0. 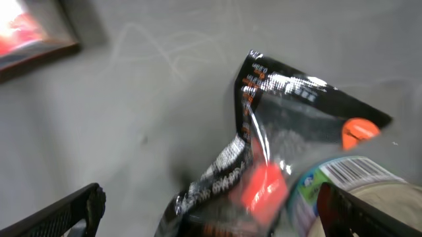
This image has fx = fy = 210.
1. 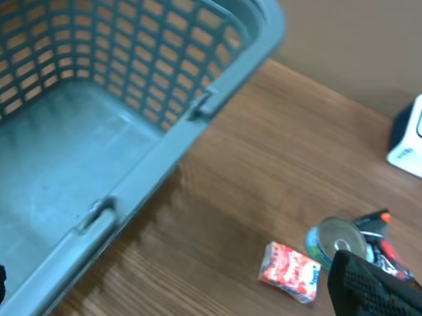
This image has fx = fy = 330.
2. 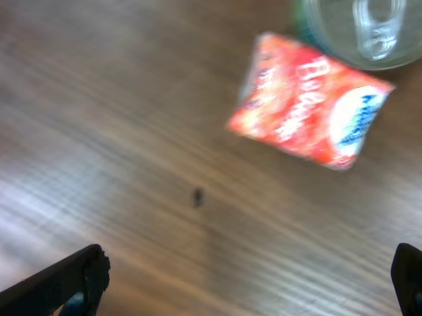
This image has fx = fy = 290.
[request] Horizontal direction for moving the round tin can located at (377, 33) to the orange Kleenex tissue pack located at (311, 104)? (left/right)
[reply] left
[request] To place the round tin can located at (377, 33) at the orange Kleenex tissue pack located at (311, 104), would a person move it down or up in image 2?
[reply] down
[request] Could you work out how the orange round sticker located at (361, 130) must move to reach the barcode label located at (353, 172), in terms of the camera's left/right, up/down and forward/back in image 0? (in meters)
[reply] 0.010 m left / 0.022 m down / 0.009 m back
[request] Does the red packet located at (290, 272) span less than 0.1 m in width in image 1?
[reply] yes
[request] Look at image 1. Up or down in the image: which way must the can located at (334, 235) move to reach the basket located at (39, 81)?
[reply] up
